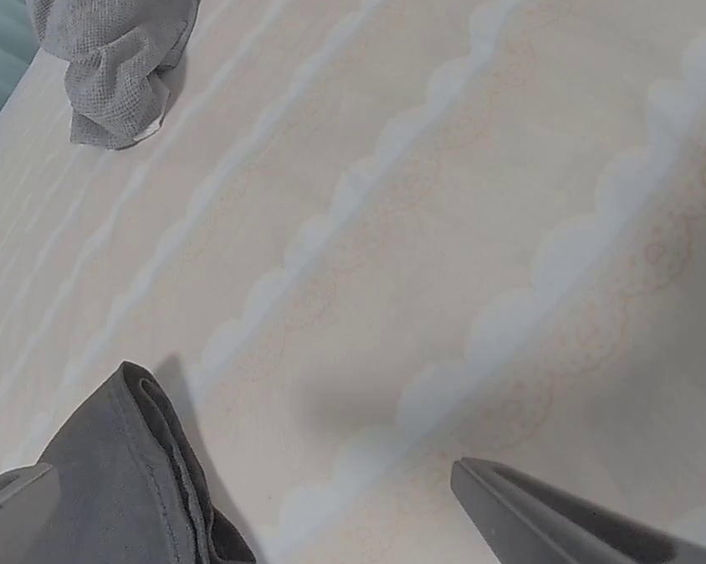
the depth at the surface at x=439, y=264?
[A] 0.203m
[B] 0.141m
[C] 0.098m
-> B
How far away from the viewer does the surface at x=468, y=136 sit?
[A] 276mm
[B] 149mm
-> B
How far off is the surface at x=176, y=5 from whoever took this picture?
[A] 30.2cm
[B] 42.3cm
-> A
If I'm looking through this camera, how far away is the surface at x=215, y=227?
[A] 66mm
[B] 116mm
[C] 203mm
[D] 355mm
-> C
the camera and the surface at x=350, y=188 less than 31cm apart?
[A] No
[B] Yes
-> B
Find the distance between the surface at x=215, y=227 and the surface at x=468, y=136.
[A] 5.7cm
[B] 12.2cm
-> B
